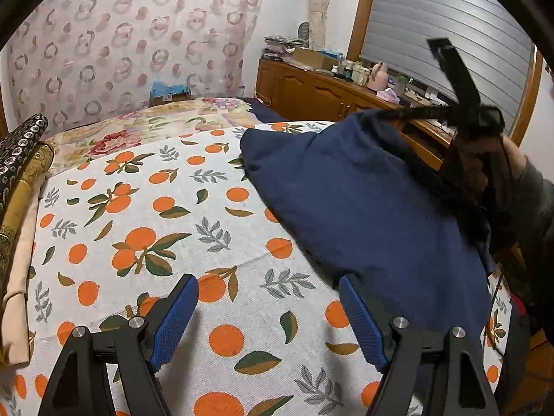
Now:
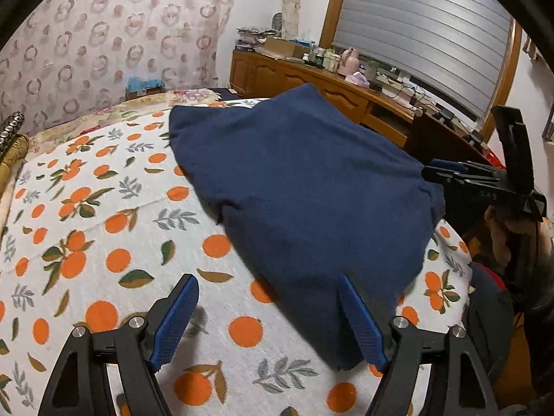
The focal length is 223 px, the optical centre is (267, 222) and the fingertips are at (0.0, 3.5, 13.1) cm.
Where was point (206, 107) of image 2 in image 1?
[274, 132]
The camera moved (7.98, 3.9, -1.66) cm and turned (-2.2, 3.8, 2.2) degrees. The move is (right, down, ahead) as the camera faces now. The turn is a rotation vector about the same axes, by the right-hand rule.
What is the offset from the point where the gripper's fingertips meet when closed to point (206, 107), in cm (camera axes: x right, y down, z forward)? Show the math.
Same point in image 1: (274, 132)
Lens distortion: too large to triangulate
Depth by eye ≈ 26.5 cm
Right of the camera ≈ -8.4 cm
Down from the camera ≈ -15.5 cm
From the fingertips = (right, down, depth) - fingertips = (-8.4, -15.5, 26.5) - (0.0, 3.5, 13.1) = (-8.4, -19.0, 13.4) cm
Between the fingers? no
